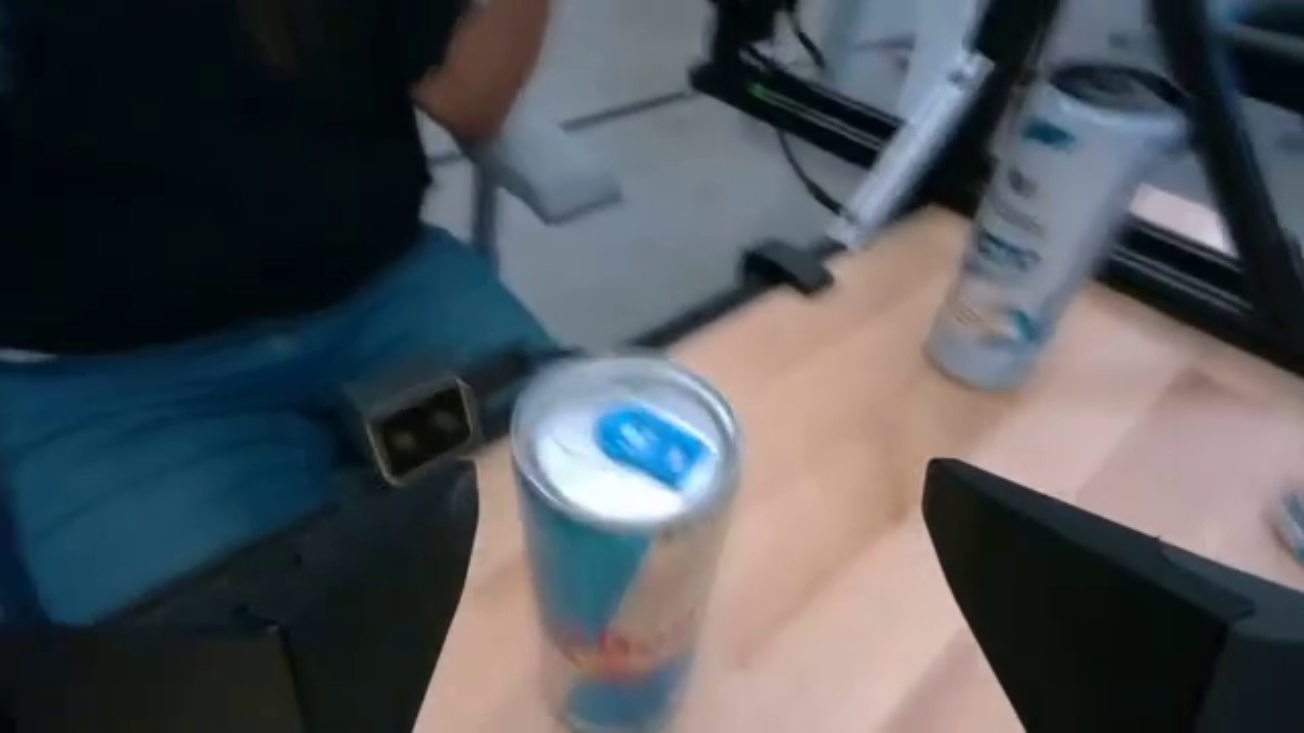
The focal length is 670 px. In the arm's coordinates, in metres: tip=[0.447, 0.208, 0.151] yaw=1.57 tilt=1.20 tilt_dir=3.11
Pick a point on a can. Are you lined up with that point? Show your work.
Can: pixel (1103, 121)
Where the gripper would land, going straight down: below the picture
Offset right in the picture ≈ 0.172 m
Offset up in the picture ≈ 0.195 m
Picture right, in the arm's axes = (cos(yaw), sin(yaw)) = (cos(1.57), sin(1.57)) = (0.001, 1.000)
Picture up, in the arm's axes = (-sin(yaw), cos(yaw)) = (-1.000, 0.001)
Move = offset right × picture right + offset up × picture up = 0.172 × (0.001, 1.000) + 0.195 × (-1.000, 0.001) = (-0.195, 0.172) m
Goal = tip + move = (0.447, 0.208) + (-0.195, 0.172) = (0.252, 0.380) m
Distance to move = √((-0.195)² + 0.172²) = 0.260 m
Lined up (within 0.02 m)? 0.260 ≥ 0.02, so no
